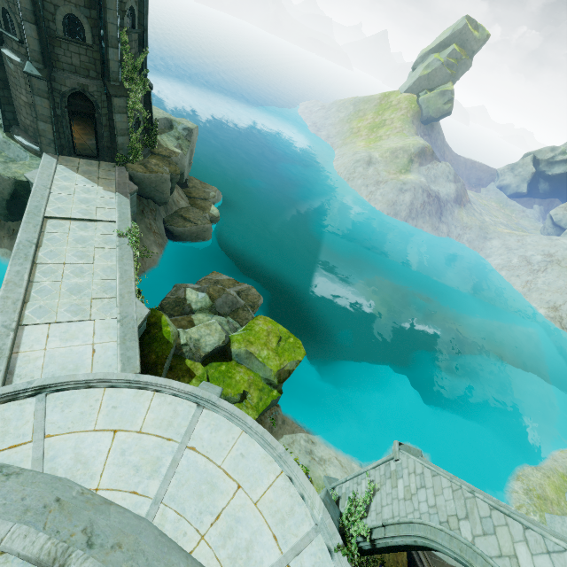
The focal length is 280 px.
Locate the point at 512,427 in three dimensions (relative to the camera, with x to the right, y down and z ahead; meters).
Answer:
(17.56, 11.04, 21.73)

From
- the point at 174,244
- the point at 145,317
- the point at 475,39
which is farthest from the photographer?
the point at 475,39

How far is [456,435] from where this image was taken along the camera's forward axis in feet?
61.9

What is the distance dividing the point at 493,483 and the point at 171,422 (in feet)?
65.4

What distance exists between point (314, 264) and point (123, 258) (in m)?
27.6

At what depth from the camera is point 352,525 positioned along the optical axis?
9484mm

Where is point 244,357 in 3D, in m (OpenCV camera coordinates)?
(-1.97, 3.70, 14.16)

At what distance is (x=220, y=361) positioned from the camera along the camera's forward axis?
1382cm

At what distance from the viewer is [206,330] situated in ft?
46.6

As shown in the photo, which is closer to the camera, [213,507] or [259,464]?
[213,507]

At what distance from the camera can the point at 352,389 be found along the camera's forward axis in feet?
66.2

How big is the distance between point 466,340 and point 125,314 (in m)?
36.8

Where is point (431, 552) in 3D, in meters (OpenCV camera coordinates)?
(6.16, 11.16, 11.77)

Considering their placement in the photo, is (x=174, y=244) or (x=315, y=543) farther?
(x=174, y=244)

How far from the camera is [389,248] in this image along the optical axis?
3900cm

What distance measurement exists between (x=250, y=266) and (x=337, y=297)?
11.7m

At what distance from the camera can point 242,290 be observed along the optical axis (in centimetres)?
1959

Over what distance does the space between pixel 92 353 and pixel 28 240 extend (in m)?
6.07

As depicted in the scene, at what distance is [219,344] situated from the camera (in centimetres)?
1388

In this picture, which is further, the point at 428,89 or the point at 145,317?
the point at 428,89

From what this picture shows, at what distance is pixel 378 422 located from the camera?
17719 mm

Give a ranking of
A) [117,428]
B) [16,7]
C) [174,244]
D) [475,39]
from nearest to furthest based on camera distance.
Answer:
[117,428] < [16,7] < [174,244] < [475,39]

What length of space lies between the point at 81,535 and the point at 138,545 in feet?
0.89
